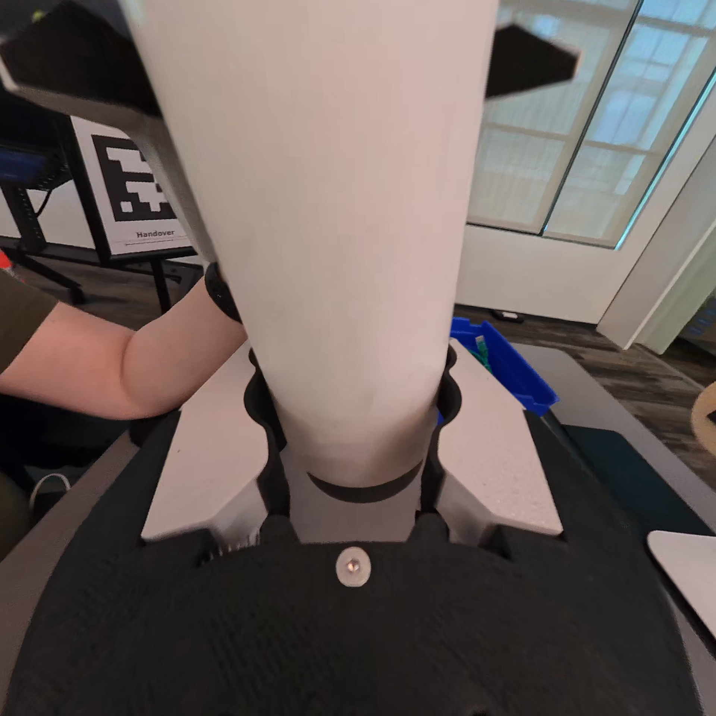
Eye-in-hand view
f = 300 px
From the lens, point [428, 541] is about fifty-seven millimetres away.
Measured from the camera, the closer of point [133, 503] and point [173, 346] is point [133, 503].
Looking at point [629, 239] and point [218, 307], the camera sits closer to point [218, 307].
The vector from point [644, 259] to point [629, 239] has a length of two hundred twenty-five millimetres.
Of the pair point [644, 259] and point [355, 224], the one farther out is point [644, 259].
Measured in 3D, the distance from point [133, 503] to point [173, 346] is two hundred seventy-five millimetres.
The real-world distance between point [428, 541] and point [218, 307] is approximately two hundred sixty-five millimetres.
